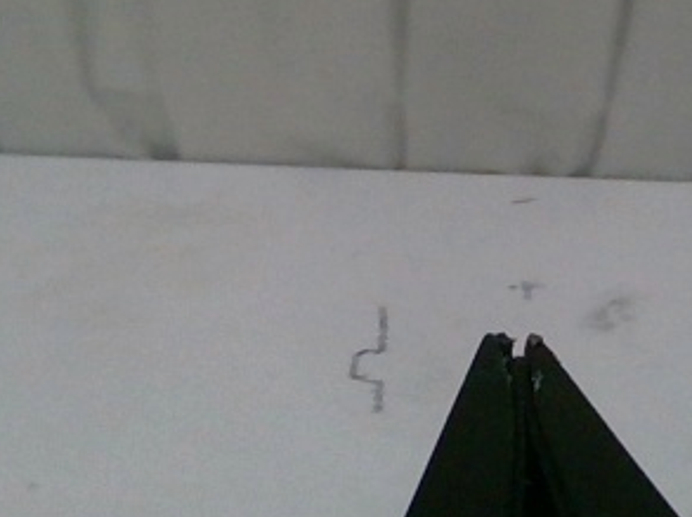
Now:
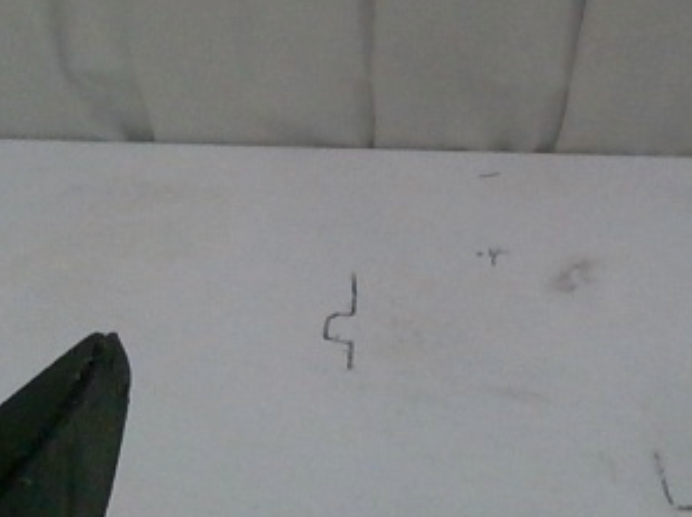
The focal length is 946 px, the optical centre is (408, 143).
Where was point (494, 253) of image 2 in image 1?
[528, 287]
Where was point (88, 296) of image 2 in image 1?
[109, 328]
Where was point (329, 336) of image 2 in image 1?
[357, 375]
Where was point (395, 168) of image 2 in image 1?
[426, 192]
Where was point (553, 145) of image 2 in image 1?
[590, 169]
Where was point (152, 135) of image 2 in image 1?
[177, 154]
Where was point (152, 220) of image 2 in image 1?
[176, 245]
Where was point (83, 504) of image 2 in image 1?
on the gripper
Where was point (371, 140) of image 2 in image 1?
[402, 162]
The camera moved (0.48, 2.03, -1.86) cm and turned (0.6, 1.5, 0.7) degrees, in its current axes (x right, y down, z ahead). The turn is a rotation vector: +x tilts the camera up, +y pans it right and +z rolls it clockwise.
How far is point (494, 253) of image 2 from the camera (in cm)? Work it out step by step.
Same point in image 1: (528, 287)
Lens distortion: small
Corrected for the turn = (528, 287) rotated by (-0.6, -1.5, -0.7) degrees = (505, 295)
Disparity in y = 295 − 253 = 42 px
Pixels from centre = 295 − 143 = 152 px
Depth = (focal length × move down − pixels from centre × move ahead) / disparity = (946 × 2.03 − 152 × (-1.86)) / 42 = (1920.38 − (-282.72)) / 42 = 2203.1 / 42 = 52.5 cm
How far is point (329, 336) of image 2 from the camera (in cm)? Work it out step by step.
Same point in image 1: (357, 375)
Lens distortion: small
Corrected for the turn = (357, 375) rotated by (-0.6, -1.5, -0.7) degrees = (335, 387)
Disparity in y = 387 − 336 = 51 px
Pixels from centre = 387 − 143 = 244 px
Depth = (focal length × move down − pixels from centre × move ahead) / disparity = (946 × 2.03 − 244 × (-1.86)) / 51 = (1920.38 − (-453.84)) / 51 = 2374.22 / 51 = 46.6 cm
